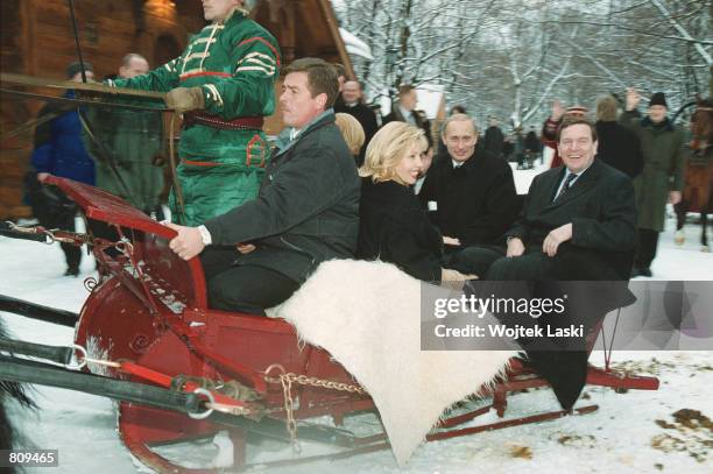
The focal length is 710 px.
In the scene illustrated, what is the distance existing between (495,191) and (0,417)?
274cm

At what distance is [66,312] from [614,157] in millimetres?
4572

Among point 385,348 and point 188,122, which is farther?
point 188,122

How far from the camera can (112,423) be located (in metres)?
3.13

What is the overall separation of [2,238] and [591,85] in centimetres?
2549

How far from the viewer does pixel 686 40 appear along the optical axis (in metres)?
11.1

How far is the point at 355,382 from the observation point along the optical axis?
257 cm

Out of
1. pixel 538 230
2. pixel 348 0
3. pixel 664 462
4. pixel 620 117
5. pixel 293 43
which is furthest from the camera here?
pixel 348 0

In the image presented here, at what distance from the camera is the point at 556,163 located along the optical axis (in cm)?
630

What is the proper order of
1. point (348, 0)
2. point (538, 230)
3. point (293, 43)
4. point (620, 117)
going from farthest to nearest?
point (348, 0) > point (293, 43) > point (620, 117) > point (538, 230)

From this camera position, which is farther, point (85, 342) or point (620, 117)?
point (620, 117)

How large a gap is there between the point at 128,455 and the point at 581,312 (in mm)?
1956

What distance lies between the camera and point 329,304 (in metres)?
2.49

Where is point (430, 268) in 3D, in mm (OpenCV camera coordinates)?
(301, 128, 2875)

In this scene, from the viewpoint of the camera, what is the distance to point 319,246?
8.76ft

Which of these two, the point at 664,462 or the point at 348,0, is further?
the point at 348,0

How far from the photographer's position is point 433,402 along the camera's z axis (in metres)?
2.61

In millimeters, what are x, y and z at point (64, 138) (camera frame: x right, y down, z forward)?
(-1085, -368, 2623)

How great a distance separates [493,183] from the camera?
408 cm

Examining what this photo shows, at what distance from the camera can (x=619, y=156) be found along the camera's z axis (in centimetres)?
591

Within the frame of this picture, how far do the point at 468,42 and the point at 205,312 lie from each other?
1748 centimetres

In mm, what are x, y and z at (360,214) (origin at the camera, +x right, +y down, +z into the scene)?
(17, -92, 2918)

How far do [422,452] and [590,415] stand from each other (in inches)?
35.5
